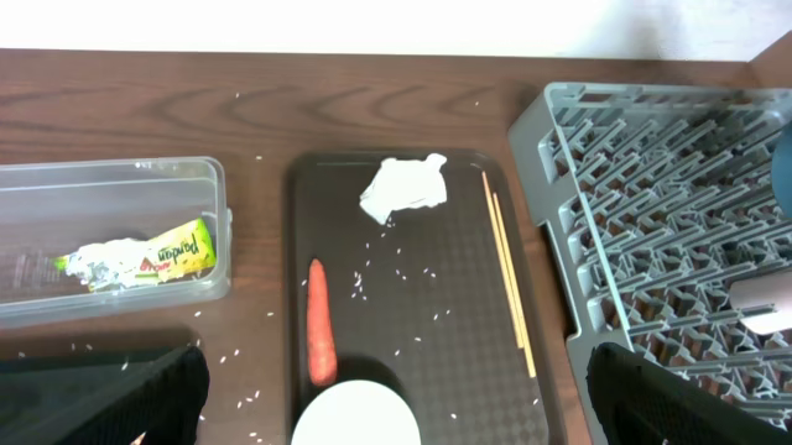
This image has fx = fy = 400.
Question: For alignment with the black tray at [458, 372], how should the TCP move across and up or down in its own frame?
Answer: right: 6.8 cm and down: 28.2 cm

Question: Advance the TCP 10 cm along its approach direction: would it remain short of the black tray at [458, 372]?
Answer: yes

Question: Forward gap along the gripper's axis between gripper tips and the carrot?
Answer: 23.4 cm

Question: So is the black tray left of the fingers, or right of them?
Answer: right

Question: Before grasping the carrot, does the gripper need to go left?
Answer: yes

